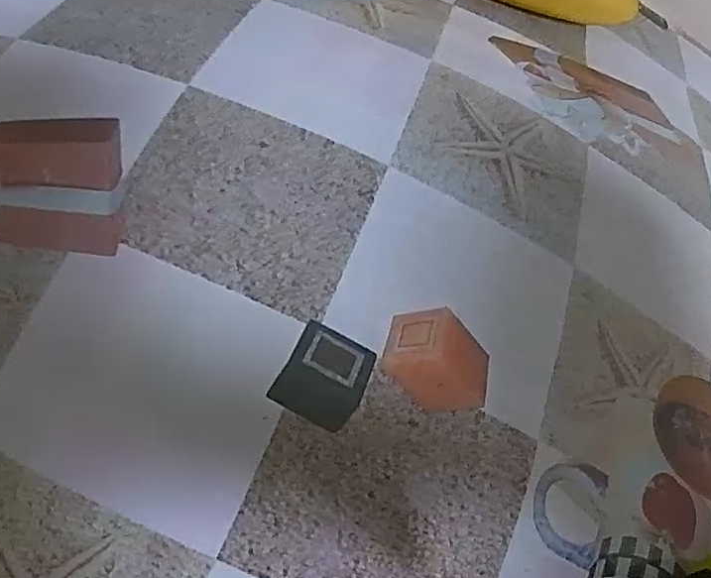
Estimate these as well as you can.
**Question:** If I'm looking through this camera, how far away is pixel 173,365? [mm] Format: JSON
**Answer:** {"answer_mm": 137}

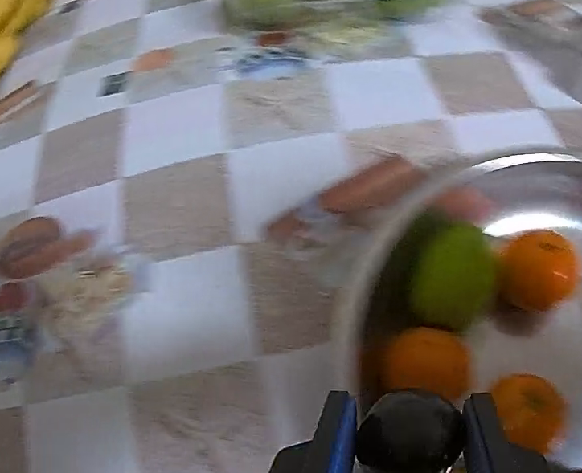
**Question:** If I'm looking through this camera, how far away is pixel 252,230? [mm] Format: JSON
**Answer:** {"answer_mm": 253}

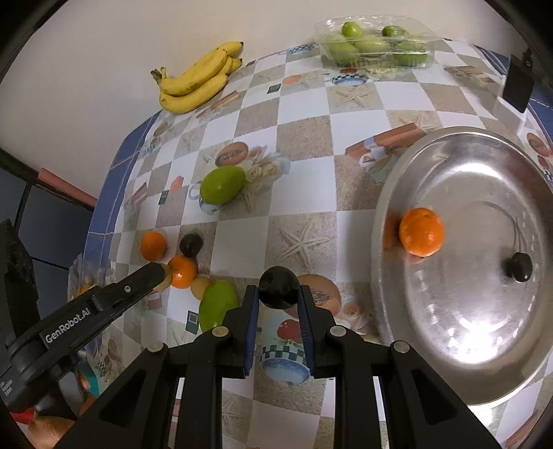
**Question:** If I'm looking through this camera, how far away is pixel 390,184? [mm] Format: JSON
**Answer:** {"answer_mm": 134}

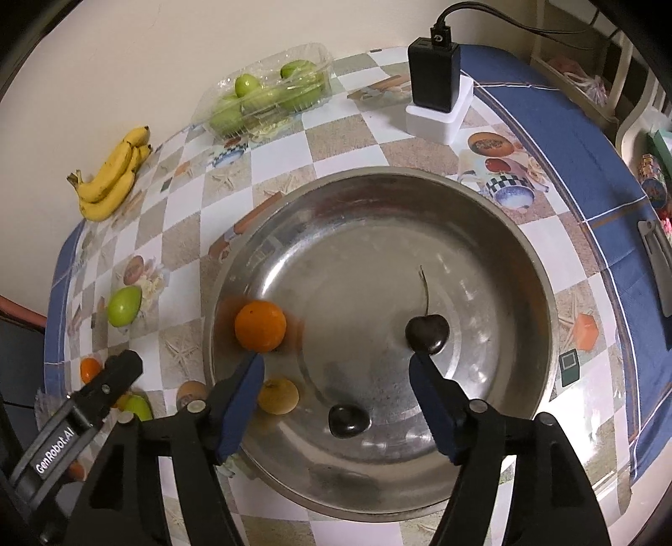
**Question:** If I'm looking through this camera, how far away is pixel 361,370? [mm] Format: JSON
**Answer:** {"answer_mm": 164}

